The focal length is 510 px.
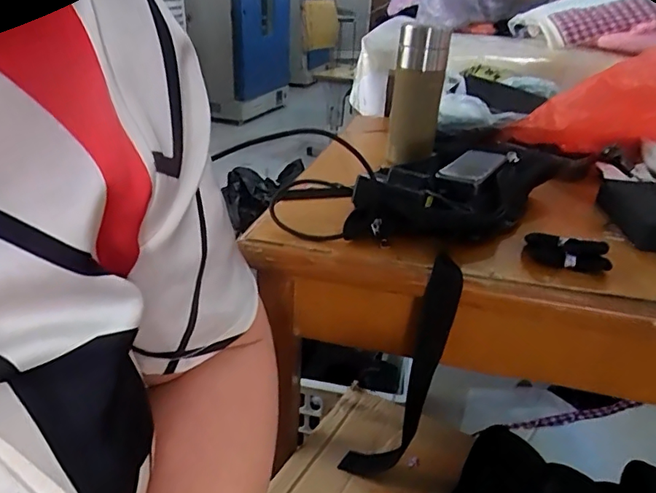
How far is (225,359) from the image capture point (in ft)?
1.026

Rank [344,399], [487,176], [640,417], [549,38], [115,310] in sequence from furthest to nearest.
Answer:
[549,38]
[640,417]
[344,399]
[487,176]
[115,310]

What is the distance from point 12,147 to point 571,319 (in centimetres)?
44.3

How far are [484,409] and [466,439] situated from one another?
1.414 feet

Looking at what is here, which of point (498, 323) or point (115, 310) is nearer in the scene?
point (115, 310)

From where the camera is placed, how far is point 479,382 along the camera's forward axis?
108.2 centimetres

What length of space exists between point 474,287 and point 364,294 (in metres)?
0.105

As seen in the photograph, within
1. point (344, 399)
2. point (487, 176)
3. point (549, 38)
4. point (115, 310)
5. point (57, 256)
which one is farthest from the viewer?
point (549, 38)

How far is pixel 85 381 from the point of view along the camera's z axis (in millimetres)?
182

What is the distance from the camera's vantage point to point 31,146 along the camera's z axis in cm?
15.6

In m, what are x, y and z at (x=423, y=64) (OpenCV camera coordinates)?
(0.129, -0.245, 0.689)

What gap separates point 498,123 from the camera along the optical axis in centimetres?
84.2

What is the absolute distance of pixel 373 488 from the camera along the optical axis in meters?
0.582

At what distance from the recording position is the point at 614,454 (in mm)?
859

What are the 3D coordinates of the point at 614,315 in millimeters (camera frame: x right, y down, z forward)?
(251, 61, 449)

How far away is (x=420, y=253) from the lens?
1.610 feet

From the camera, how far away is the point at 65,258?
16.0 cm

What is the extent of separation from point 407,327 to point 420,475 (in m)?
0.205

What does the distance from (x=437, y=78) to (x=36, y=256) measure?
2.118 feet

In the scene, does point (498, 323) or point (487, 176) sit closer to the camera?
point (498, 323)

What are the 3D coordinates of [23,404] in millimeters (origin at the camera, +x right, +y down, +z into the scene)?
(-102, 53, 171)

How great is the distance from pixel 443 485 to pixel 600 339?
254mm

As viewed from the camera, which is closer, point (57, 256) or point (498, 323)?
point (57, 256)
